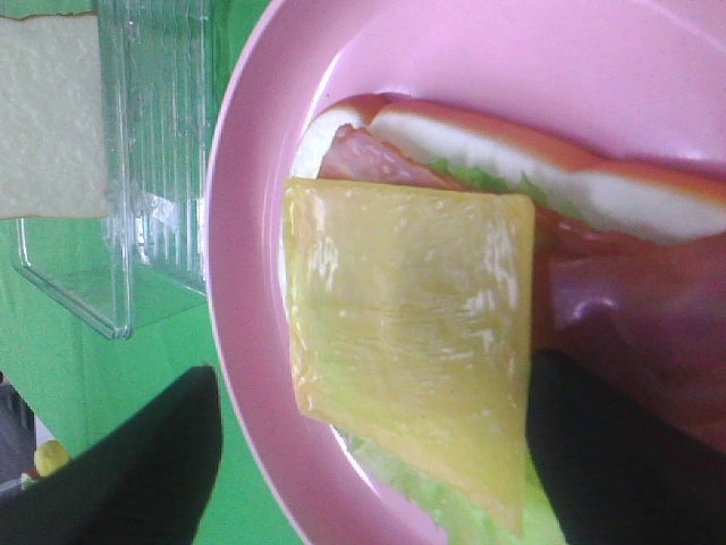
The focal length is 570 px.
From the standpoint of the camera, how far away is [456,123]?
0.470 feet

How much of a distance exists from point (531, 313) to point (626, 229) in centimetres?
2.6

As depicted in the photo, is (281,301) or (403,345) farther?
(281,301)

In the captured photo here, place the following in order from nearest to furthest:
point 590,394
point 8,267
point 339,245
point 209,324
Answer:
point 590,394, point 339,245, point 209,324, point 8,267

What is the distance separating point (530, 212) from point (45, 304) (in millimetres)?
439

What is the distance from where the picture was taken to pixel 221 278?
216mm

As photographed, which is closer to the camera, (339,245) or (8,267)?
(339,245)

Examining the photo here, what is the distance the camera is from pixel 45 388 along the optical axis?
0.482 m

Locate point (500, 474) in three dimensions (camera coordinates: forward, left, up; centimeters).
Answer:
(13.2, -3.2, -5.2)

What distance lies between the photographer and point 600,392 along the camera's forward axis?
9.8cm

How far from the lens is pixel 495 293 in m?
0.124

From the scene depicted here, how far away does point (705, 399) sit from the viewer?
0.105 meters

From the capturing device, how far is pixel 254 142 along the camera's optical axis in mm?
201

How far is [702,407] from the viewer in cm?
10.5

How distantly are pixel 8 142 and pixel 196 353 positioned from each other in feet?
0.461

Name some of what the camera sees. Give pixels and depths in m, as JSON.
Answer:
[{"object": "cheese", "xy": [408, 329], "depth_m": 0.142}]

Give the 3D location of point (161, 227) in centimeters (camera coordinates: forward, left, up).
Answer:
(29.5, 10.4, 1.2)

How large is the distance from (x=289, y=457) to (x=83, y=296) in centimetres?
13.5
